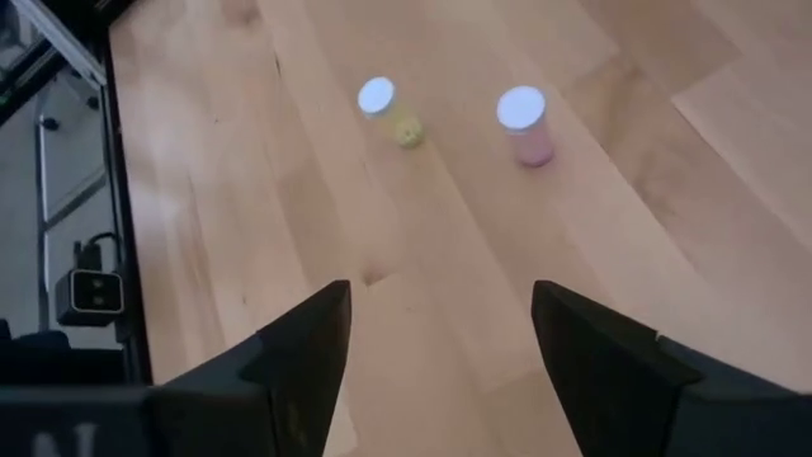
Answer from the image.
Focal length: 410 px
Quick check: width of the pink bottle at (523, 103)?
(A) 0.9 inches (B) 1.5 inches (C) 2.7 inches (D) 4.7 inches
A

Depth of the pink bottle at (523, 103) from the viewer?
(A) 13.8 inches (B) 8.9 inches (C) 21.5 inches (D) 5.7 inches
B

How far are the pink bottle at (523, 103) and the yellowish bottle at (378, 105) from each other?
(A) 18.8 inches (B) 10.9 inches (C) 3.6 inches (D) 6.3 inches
C

